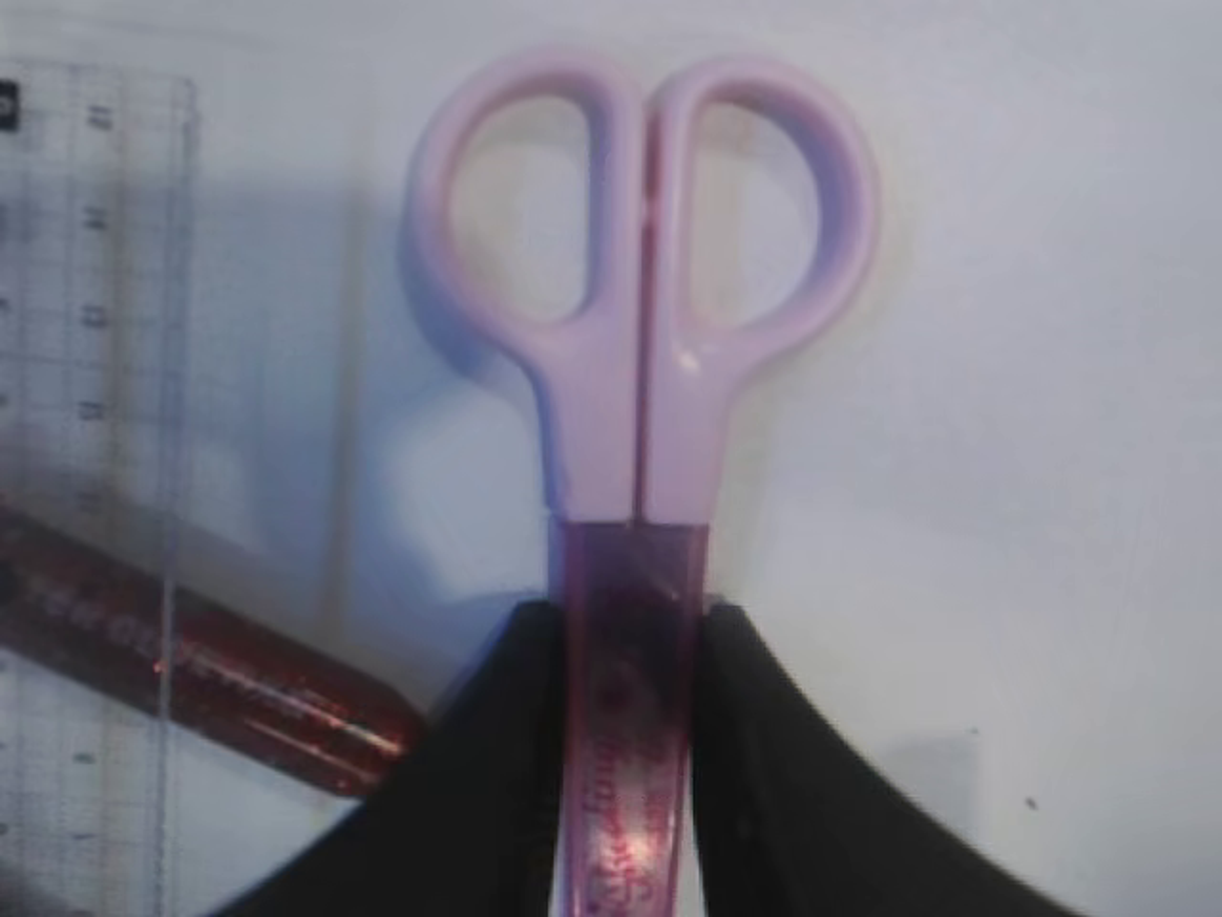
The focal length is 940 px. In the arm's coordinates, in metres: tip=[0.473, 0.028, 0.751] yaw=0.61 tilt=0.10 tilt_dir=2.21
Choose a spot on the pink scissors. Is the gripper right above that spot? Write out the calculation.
Pink scissors: pixel (634, 377)
Going straight down, the gripper lands at: (629, 674)
Offset right in the picture ≈ -0.001 m
Offset up in the picture ≈ 0.041 m
Picture right, in the arm's axes = (cos(yaw), sin(yaw)) = (cos(0.61), sin(0.61)) = (0.820, 0.573)
Picture up, in the arm's axes = (-sin(yaw), cos(yaw)) = (-0.573, 0.820)
Move = offset right × picture right + offset up × picture up = -0.001 × (0.820, 0.573) + 0.041 × (-0.573, 0.820) = (-0.024, 0.033) m
Target = tip + move = (0.473, 0.028) + (-0.024, 0.033) = (0.449, 0.061) m
Distance to move = √((-0.024)² + 0.033²) = 0.041 m
Lined up (within 0.02 m)? 0.041 ≥ 0.02, so no
